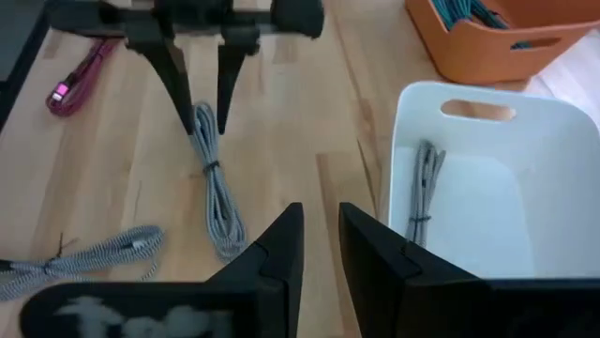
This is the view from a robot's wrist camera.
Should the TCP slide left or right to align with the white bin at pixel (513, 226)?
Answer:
right
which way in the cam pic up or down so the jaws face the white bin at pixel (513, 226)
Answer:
down
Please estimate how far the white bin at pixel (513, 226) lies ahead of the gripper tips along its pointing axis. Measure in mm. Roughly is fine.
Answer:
around 123 mm
